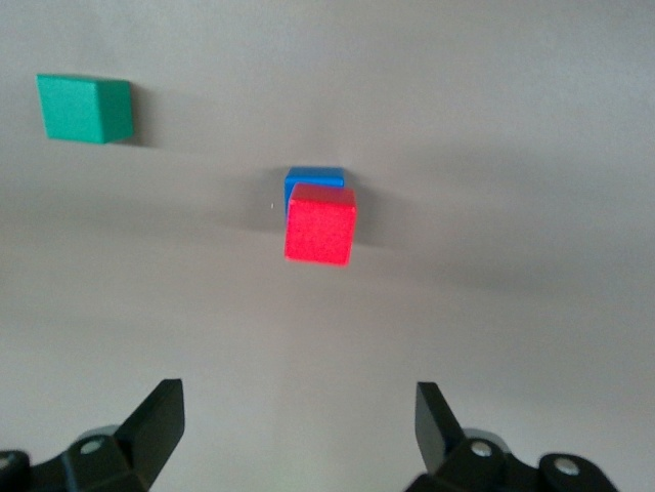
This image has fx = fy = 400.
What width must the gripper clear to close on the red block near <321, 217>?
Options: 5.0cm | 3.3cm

5.0cm

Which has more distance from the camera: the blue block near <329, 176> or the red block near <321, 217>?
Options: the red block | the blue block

the blue block

